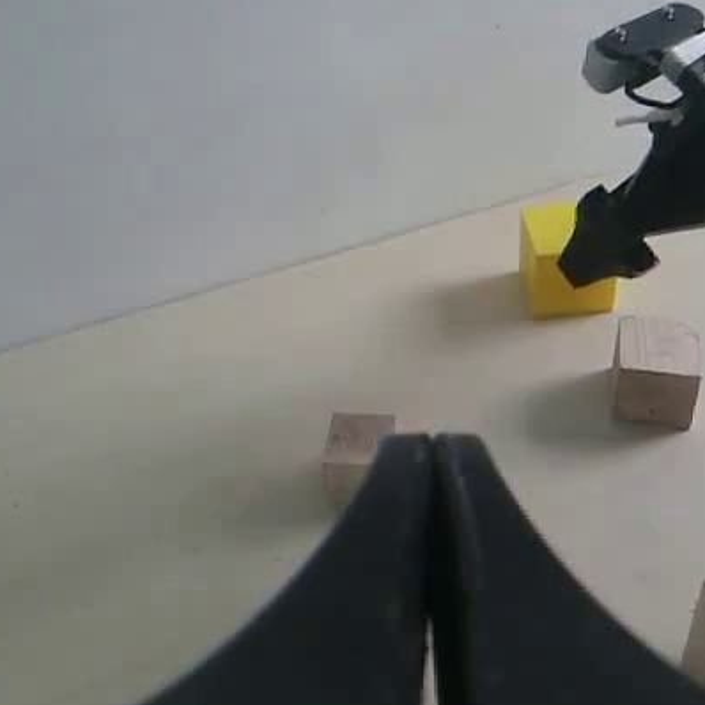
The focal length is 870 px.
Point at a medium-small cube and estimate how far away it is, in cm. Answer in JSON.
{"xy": [356, 434], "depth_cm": 51.2}
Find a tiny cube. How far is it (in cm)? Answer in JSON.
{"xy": [656, 372], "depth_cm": 53.4}
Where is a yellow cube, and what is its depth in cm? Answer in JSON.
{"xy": [546, 225], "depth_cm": 63.9}
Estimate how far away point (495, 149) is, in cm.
72.6
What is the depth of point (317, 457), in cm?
55.1
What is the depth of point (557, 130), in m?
0.742
